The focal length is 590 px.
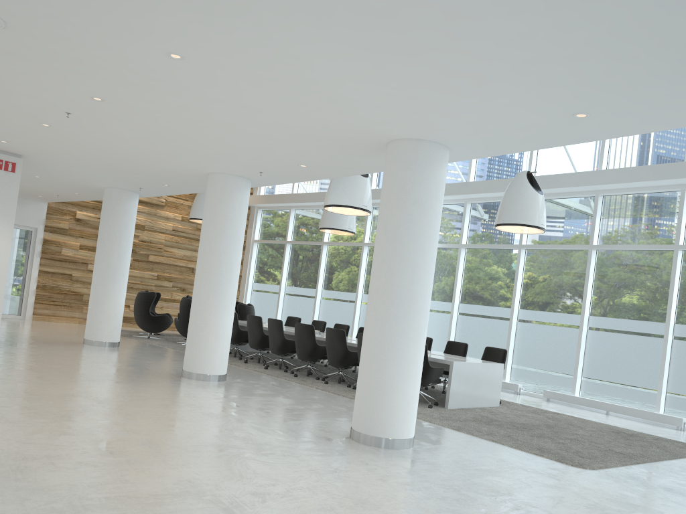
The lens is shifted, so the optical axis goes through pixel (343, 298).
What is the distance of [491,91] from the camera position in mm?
4506

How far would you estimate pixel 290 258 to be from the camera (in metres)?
18.5

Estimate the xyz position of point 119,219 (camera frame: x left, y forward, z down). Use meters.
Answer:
(4.35, 11.55, -1.52)

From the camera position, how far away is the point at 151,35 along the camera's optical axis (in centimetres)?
428

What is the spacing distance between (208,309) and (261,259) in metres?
10.7

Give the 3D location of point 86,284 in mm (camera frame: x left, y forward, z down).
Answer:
(7025, 16245, -384)

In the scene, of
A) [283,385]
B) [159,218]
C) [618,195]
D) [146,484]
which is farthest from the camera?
[159,218]

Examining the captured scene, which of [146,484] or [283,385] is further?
[283,385]

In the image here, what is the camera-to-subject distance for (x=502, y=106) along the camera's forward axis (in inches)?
188

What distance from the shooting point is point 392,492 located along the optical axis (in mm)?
4443

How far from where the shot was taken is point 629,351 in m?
11.1

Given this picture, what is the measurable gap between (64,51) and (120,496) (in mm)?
3529

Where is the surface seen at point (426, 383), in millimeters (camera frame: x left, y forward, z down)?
(-1250, 8907, 1286)

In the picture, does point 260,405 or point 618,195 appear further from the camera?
point 618,195

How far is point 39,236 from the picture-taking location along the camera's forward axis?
15390 millimetres

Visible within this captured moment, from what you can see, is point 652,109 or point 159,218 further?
point 159,218

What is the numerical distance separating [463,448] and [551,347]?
6715 millimetres

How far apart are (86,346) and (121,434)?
267 inches

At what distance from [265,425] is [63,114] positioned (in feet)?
13.7

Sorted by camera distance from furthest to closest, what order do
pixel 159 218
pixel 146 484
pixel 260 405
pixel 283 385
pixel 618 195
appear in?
1. pixel 159 218
2. pixel 618 195
3. pixel 283 385
4. pixel 260 405
5. pixel 146 484

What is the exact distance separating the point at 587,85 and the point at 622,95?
31 centimetres

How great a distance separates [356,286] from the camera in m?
16.6

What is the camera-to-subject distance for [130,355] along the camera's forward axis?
421 inches
